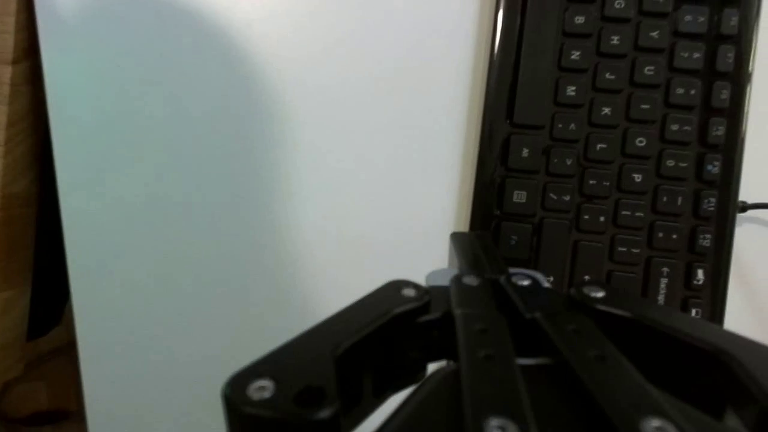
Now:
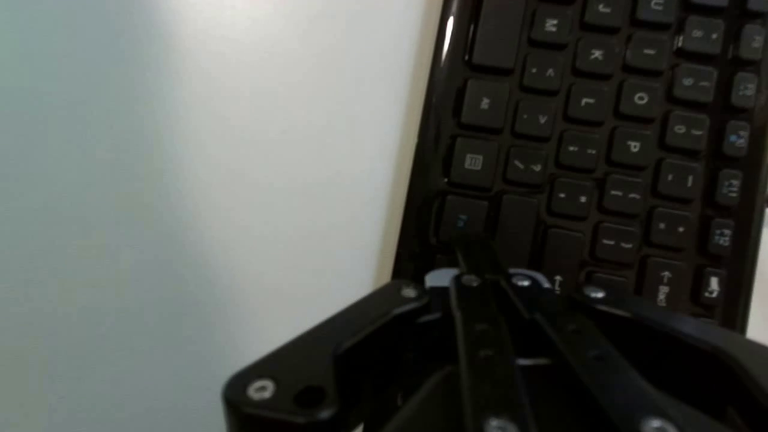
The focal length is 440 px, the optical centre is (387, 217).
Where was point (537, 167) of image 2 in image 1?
[567, 197]
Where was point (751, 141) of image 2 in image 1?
[723, 168]
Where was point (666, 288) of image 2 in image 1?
[665, 279]
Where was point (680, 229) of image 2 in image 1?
[674, 236]
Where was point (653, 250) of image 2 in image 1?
[655, 252]
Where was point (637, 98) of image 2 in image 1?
[638, 142]
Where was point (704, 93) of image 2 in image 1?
[687, 135]
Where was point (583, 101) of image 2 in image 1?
[598, 146]
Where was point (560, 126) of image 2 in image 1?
[582, 165]
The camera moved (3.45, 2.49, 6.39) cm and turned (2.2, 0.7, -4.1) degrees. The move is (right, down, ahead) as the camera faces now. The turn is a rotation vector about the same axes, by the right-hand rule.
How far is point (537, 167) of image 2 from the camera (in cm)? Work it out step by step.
In image 1: (567, 197)
Lens distortion: small
Corrected for the turn = (567, 197) rotated by (-2.2, -0.7, 4.1) degrees = (561, 227)
Parallax in y = 227 - 167 = 60 px
Pixels from centre = 227 - 217 = 10 px
Depth = (focal length × move down - pixels from centre × move ahead) / parallax = (440 × 2.49 - 10 × 6.39) / 60 = (1095.6 - 63.9) / 60 = 1031.7 / 60 = 17.2 cm
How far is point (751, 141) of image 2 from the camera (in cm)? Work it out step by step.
In image 1: (723, 168)
Lens distortion: small
Corrected for the turn = (723, 168) rotated by (-2.2, -0.7, 4.1) degrees = (716, 209)
Parallax in y = 209 - 141 = 68 px
Pixels from centre = 209 - 217 = -8 px
Depth = (focal length × move down - pixels from centre × move ahead) / parallax = (440 × 2.49 - (-8) × 6.39) / 68 = (1095.6 - (-51.12)) / 68 = 1146.72 / 68 = 16.9 cm
